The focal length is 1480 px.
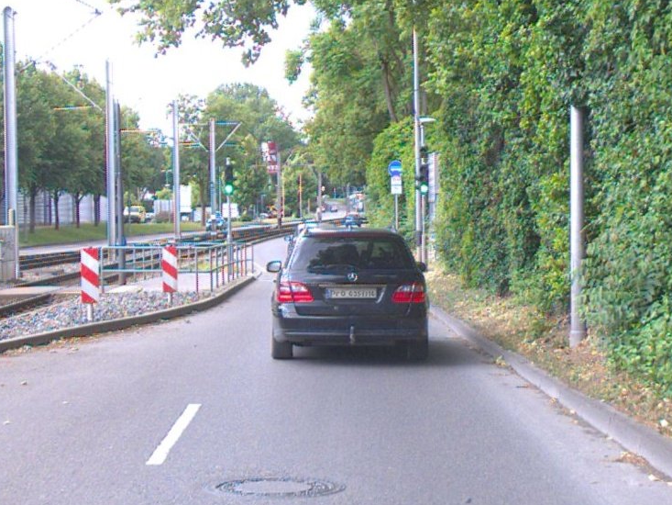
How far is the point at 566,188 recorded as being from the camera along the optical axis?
16.5 m

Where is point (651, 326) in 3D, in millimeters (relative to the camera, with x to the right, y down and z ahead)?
(2519, 564, 11774)

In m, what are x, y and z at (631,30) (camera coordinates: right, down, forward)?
(2.54, -1.82, 12.66)

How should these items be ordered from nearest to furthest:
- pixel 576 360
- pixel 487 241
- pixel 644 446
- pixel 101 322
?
pixel 644 446
pixel 576 360
pixel 101 322
pixel 487 241

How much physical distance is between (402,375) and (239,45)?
43.5 feet

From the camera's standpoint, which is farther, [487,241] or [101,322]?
[487,241]

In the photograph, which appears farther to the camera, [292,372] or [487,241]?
[487,241]

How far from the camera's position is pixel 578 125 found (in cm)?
1606

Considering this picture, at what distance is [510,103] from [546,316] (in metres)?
2.81

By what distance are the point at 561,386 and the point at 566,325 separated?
3666 mm

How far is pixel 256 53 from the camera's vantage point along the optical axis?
88.7 feet

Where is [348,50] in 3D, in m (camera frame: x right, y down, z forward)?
(0.64, -9.26, 70.99)

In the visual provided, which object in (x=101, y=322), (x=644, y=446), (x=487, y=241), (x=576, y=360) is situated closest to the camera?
(x=644, y=446)

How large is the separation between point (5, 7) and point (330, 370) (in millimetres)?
29232

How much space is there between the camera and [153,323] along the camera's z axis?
22690 mm

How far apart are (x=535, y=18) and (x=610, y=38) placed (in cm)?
477

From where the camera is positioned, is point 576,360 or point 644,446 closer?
point 644,446

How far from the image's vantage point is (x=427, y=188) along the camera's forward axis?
44.0 meters

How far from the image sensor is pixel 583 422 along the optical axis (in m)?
11.7

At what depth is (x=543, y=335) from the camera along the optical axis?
17.4 metres

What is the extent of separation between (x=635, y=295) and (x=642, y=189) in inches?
40.0

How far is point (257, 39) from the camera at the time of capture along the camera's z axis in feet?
89.2

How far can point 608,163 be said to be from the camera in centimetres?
1453
